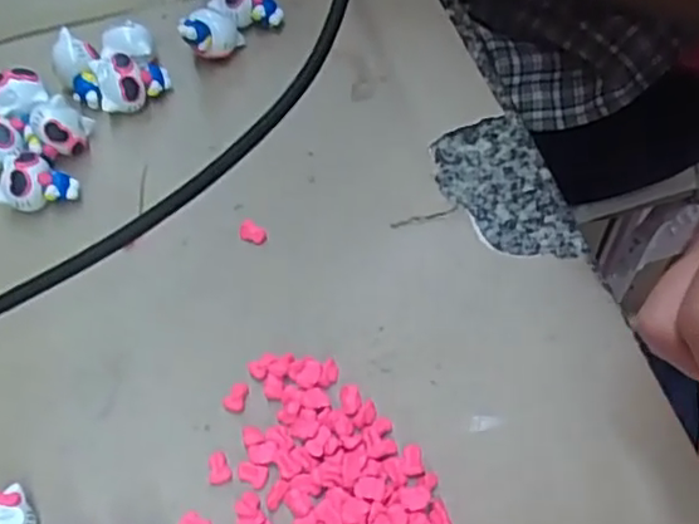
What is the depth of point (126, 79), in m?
0.341
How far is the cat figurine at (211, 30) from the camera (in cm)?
36.3
